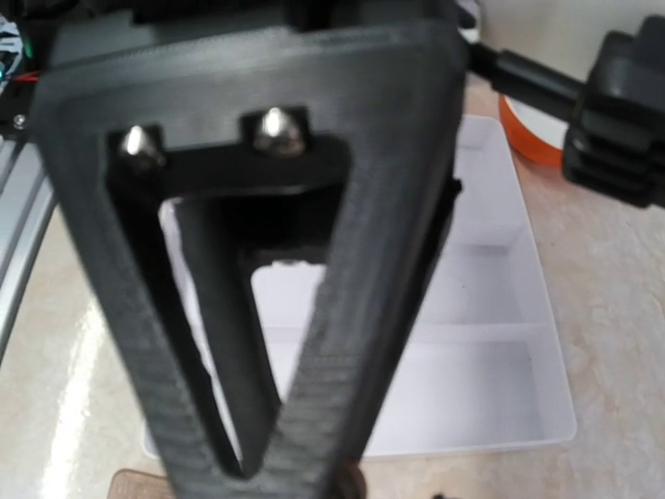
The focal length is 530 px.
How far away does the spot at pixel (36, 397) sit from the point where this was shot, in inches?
About 12.0 inches.
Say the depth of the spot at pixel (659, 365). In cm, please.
Somewhere near 38.4 centimetres.
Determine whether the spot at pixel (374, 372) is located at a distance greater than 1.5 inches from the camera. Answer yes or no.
yes
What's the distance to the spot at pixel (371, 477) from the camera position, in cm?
About 31.5 centimetres from the camera.
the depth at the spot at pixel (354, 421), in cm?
Somewhere near 7.1 centimetres.
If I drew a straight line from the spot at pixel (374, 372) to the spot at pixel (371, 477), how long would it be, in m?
It comes to 0.275 metres.
